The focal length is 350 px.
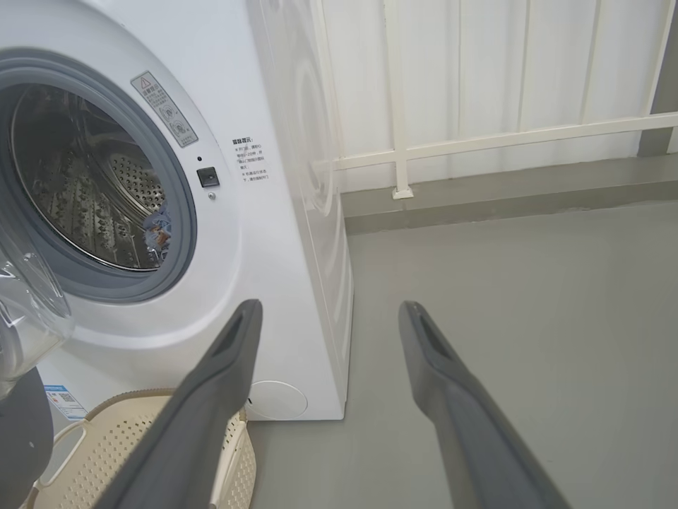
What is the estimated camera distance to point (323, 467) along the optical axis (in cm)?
53.5

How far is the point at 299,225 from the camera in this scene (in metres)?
0.42

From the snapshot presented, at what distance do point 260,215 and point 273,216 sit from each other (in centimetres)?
1.6

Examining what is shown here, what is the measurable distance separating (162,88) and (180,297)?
27.6cm

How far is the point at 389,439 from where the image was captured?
564mm

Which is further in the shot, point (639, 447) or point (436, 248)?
point (436, 248)

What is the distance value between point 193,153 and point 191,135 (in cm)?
2.0

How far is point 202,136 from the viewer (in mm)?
381

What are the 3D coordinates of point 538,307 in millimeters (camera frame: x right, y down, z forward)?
(446, 119, 792)

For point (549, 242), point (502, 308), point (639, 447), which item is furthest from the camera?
point (549, 242)

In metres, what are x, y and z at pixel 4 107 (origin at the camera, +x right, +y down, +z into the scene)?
(-0.432, -0.191, 0.423)

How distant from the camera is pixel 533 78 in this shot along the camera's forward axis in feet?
3.90

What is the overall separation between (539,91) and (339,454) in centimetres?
126.6

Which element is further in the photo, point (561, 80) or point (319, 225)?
point (561, 80)

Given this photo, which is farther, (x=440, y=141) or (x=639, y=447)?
(x=440, y=141)

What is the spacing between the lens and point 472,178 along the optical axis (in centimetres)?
135.6

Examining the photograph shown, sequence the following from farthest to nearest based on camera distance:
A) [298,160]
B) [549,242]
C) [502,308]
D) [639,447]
[549,242]
[502,308]
[639,447]
[298,160]

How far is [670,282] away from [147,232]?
1.12m

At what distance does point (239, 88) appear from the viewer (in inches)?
13.41

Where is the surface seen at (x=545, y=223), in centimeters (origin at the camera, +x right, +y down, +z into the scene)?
(64.3, -9.5, 112.4)

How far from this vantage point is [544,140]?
1241 millimetres

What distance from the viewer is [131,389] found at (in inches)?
22.80

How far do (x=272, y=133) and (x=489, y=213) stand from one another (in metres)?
1.00
